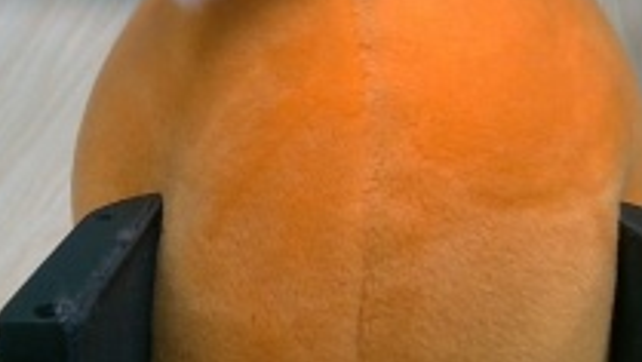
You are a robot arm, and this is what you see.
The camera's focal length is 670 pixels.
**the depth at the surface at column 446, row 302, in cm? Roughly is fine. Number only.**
7

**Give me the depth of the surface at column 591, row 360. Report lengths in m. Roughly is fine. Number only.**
0.08

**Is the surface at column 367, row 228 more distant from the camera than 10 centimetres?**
no

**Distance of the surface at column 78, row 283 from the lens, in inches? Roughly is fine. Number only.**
3

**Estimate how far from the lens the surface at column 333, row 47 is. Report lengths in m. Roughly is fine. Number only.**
0.07

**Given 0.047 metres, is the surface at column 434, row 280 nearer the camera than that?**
no

